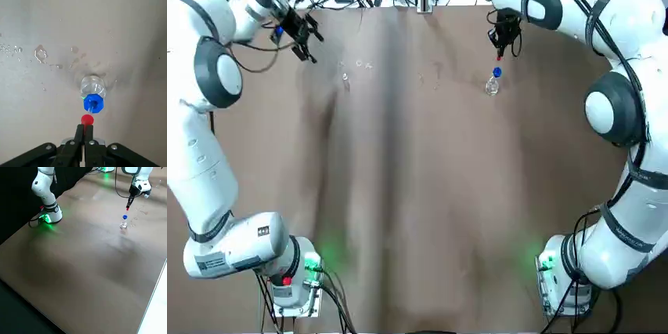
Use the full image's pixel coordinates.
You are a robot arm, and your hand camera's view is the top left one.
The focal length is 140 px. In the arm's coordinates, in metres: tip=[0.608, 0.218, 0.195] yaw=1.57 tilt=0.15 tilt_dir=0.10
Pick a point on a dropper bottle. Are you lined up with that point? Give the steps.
Dropper bottle: pixel (93, 91)
Where the gripper would land: (87, 102)
Error right in the picture ≈ 0.010 m
Error up in the picture ≈ 0.009 m
Picture right, in the arm's axes = (cos(yaw), sin(yaw)) = (cos(1.57), sin(1.57)) = (0.001, 1.000)
Picture up, in the arm's axes = (-sin(yaw), cos(yaw)) = (-1.000, 0.001)
Move = error right × picture right + error up × picture up = 0.010 × (0.001, 1.000) + 0.009 × (-1.000, 0.001) = (-0.009, 0.010) m
Goal = tip + move = (0.608, 0.218) + (-0.009, 0.010) = (0.599, 0.228) m
Length of the move = √((-0.009)² + 0.010²) = 0.013 m
Lined up (within 0.02 m)? 0.013 < 0.02, so yes
